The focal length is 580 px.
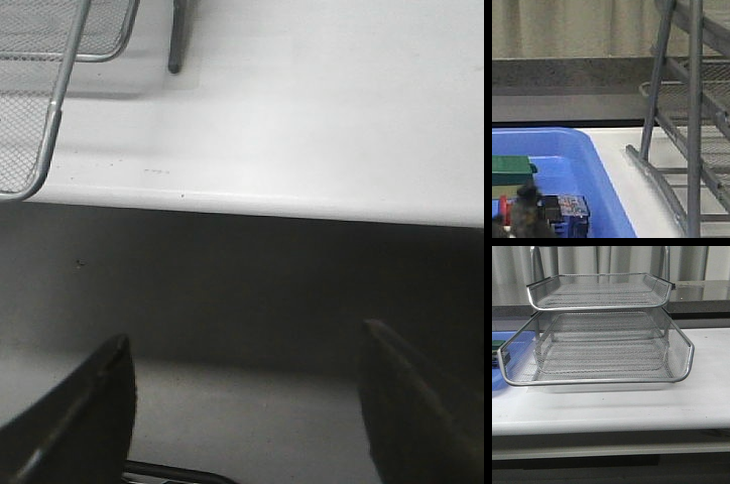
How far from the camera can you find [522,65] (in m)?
0.722

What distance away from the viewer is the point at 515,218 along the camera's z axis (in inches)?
4.66

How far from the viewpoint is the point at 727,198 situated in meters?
0.442

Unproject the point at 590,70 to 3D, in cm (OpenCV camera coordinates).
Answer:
(-2.5, -6.1, 74.2)

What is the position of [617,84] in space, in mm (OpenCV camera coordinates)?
(9, -44, 757)

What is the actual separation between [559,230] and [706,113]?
15.4cm

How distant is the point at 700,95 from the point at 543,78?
30.4 cm

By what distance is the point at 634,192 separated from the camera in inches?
23.94

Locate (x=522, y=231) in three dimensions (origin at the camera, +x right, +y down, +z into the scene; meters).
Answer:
(-0.017, 0.022, 0.110)

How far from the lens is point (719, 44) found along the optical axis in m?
0.459

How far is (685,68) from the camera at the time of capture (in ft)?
1.820

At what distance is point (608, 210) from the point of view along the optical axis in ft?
1.652

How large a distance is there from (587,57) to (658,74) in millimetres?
166

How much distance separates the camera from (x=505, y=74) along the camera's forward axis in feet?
2.369

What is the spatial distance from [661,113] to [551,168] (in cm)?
13.2

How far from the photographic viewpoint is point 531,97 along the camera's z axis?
0.743 meters
